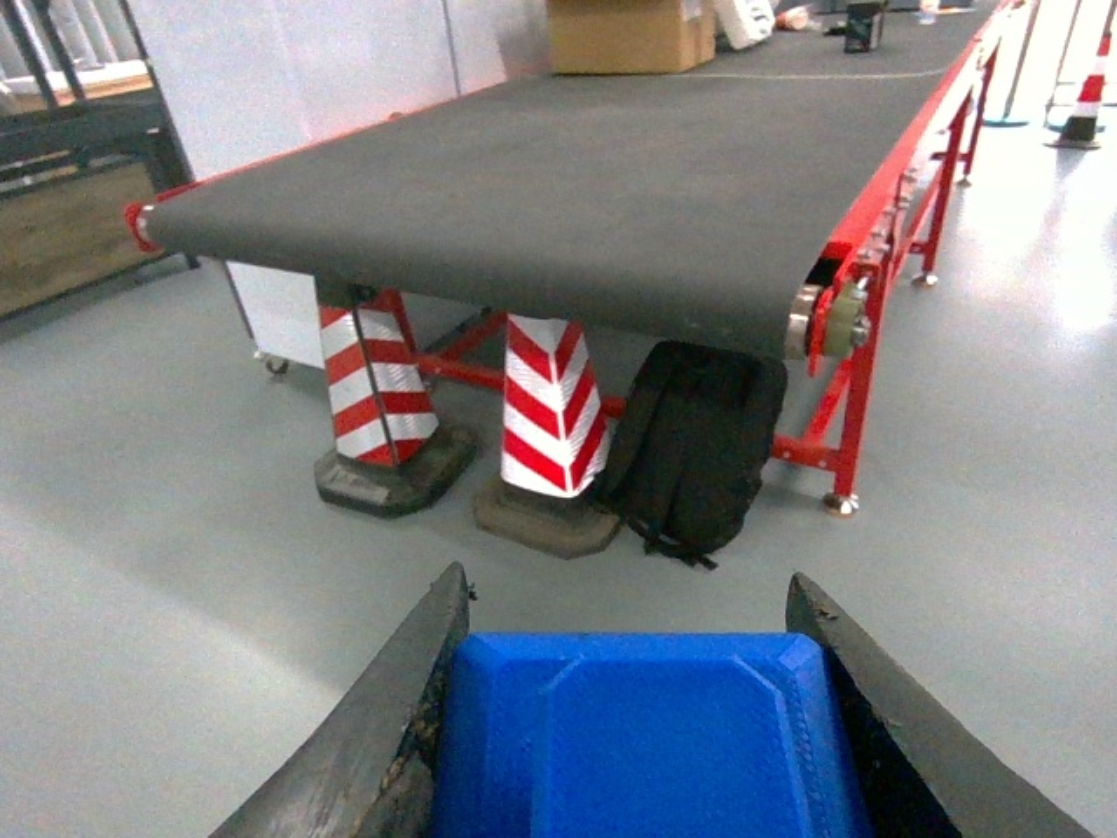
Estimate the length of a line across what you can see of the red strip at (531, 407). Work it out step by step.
Actual size ≈ 14.8 cm
Edges: (505, 387), (559, 429)
Size in pixels = sqrt((559 - 505)^2 + (429 - 387)^2) = 68 px
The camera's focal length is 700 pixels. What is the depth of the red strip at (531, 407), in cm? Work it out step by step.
Distance = focal length * actual size / size in pixels = 700 * 14.8 / 68 = 152.4 cm
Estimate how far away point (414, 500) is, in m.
1.691
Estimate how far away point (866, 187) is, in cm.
103.7
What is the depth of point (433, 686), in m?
0.074
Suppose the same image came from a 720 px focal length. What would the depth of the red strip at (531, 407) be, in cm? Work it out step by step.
Distance = focal length * actual size / size in pixels = 720 * 14.8 / 68 = 156.7 cm
